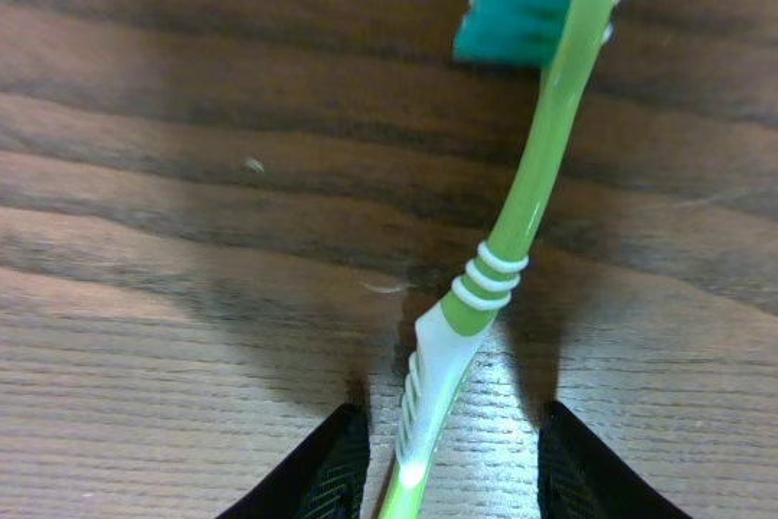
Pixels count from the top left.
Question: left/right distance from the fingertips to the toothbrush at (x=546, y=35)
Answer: Looks like 0.016 m to the right.

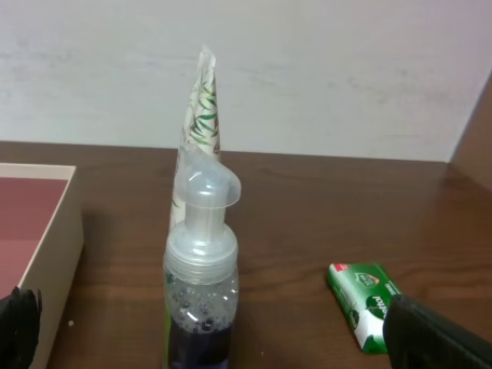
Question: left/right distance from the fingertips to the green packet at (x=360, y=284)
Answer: Looks like 0.137 m to the right.

